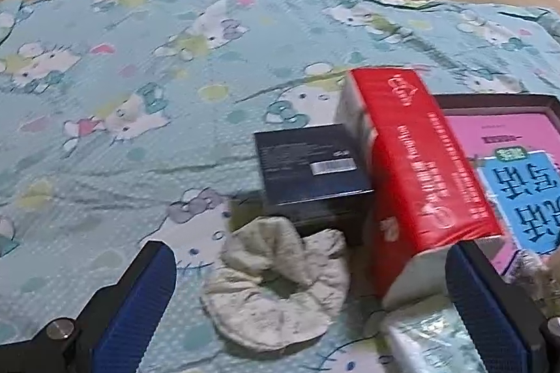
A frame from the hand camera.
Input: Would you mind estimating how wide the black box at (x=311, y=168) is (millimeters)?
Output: 73 mm wide.
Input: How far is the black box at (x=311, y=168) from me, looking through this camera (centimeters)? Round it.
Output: Estimated at 28 cm.
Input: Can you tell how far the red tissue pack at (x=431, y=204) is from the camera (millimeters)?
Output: 243 mm from the camera.
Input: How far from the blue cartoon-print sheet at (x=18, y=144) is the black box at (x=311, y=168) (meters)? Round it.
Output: 0.29 m
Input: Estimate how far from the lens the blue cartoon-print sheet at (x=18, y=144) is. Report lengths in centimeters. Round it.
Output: Maybe 31 cm.
